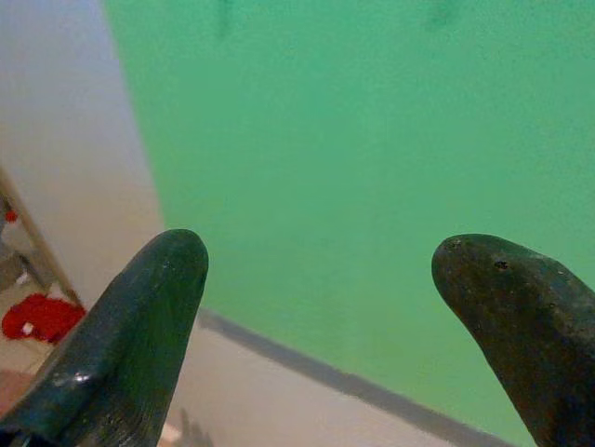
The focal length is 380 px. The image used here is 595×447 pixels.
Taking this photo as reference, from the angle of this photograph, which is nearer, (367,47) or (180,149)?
(367,47)

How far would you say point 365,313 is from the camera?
0.264 meters

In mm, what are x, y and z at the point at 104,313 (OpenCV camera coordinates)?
(-32, 15, 63)

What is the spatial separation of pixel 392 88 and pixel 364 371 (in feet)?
0.721

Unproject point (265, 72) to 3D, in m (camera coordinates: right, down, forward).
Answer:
(-0.016, -0.083, 0.207)

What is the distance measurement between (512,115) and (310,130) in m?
0.100

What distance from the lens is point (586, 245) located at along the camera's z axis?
6.90 inches

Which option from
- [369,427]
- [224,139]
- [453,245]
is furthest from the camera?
[369,427]

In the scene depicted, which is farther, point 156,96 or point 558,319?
point 156,96

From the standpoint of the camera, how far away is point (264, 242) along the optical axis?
0.904ft

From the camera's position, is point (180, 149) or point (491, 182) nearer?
point (491, 182)

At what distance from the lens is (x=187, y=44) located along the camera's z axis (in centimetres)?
22.2

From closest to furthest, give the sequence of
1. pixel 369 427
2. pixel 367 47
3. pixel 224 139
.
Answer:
pixel 367 47
pixel 224 139
pixel 369 427

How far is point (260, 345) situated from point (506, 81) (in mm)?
310

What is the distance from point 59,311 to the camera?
0.958 m

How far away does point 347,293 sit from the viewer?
263 mm

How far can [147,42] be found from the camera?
234 mm

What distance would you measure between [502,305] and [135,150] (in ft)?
0.947

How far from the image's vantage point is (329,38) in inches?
7.21

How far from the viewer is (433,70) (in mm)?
169

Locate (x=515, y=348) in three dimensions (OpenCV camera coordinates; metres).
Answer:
(0.043, 0.025, 0.073)

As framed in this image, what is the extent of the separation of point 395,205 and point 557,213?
76mm

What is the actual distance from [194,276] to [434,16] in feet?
0.488
